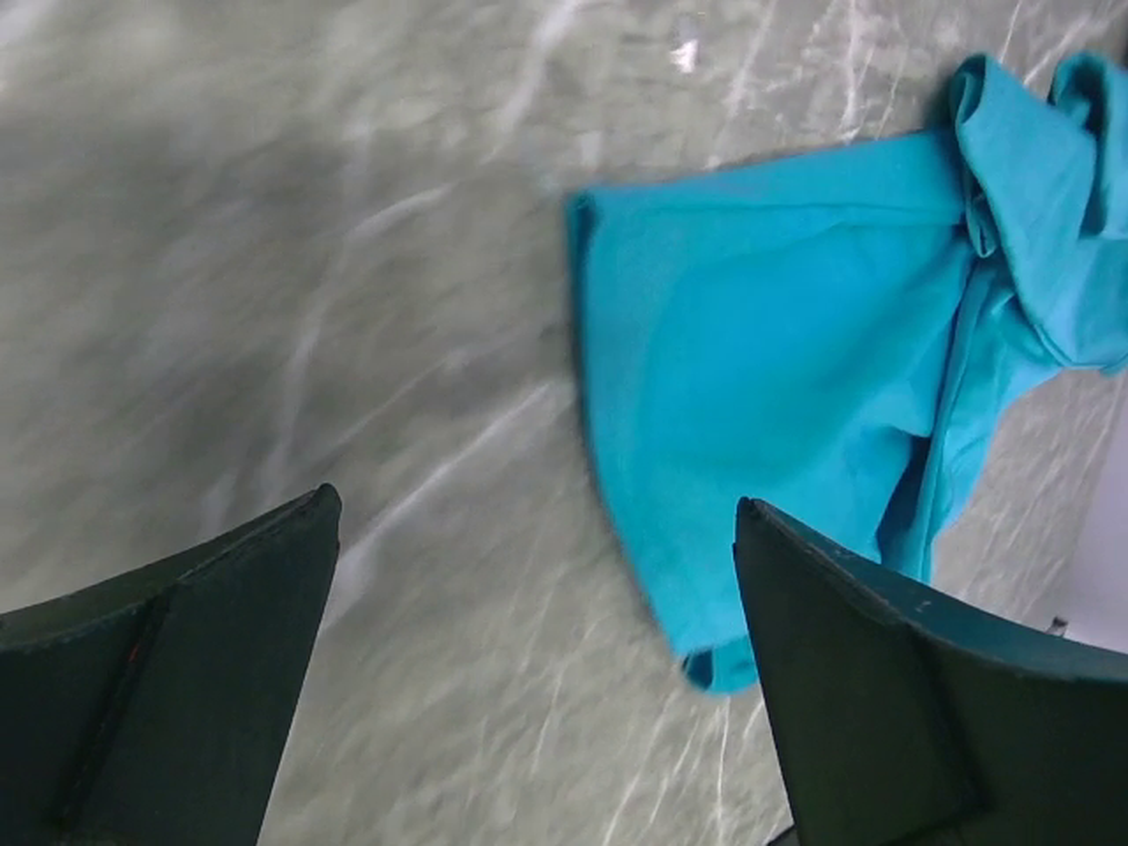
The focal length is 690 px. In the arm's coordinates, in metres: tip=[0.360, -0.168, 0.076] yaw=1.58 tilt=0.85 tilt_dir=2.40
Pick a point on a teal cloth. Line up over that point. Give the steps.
Teal cloth: at (813, 330)
Going straight down, the gripper lands at: (409, 438)
Gap right in the picture ≈ 0.178 m
Gap up in the picture ≈ 0.016 m
Picture right, in the arm's axes = (cos(yaw), sin(yaw)) = (cos(1.58), sin(1.58)) = (-0.009, 1.000)
Picture up, in the arm's axes = (-sin(yaw), cos(yaw)) = (-1.000, -0.009)
Move = gap right × picture right + gap up × picture up = 0.178 × (-0.009, 1.000) + 0.016 × (-1.000, -0.009) = (-0.018, 0.178) m
Goal = tip + move = (0.360, -0.168) + (-0.018, 0.178) = (0.342, 0.010) m
Distance to move = √((-0.018)² + 0.178²) = 0.179 m
Lined up before the move (within 0.02 m)? 0.179 ≥ 0.02, so no
